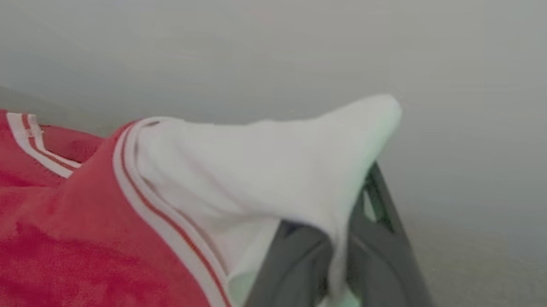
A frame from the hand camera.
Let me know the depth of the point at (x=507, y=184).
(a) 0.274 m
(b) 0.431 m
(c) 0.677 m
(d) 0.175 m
(b) 0.431 m
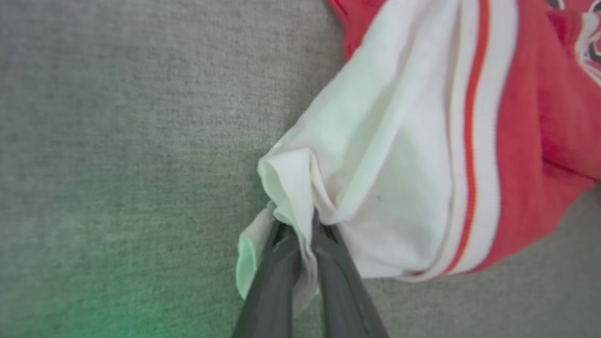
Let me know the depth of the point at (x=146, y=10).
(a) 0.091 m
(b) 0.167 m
(a) 0.091 m
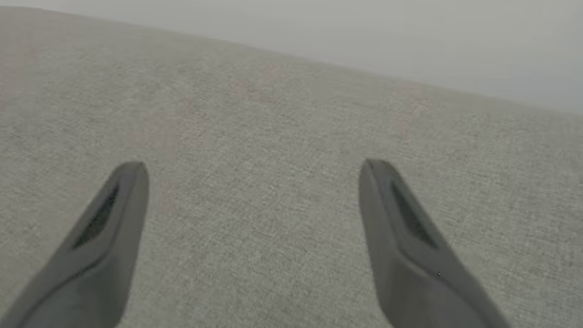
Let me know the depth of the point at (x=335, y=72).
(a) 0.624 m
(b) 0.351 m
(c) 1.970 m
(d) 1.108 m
(b) 0.351 m
